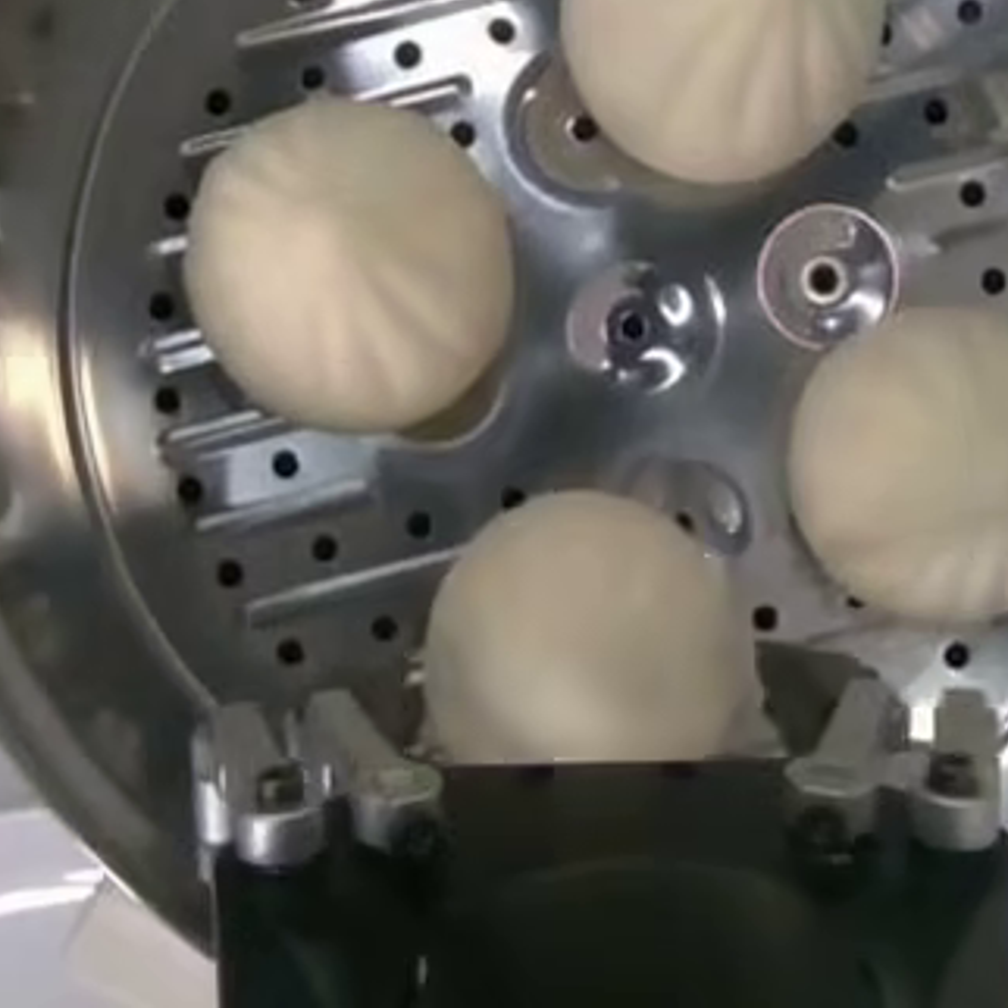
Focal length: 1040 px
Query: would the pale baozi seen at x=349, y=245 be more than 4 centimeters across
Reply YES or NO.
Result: YES
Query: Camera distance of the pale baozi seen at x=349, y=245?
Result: ~21 centimeters
